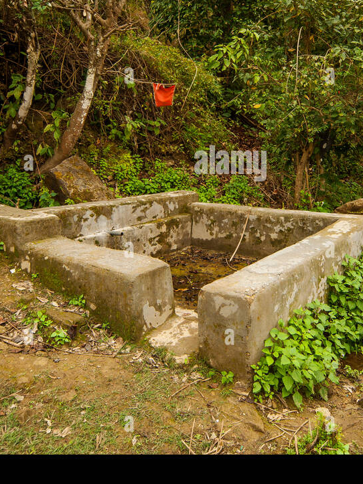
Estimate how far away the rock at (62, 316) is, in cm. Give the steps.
Opposite edges: (45, 311), (84, 322)
Actual size ≈ 33.1 cm
Apparent size = sqrt((84 - 45)^2 + (322 - 311)^2) = 41 px
Focal length ≈ 380 px
Depth = focal length * actual size / apparent size = 380 * 33.1 / 41 = 306.8 cm
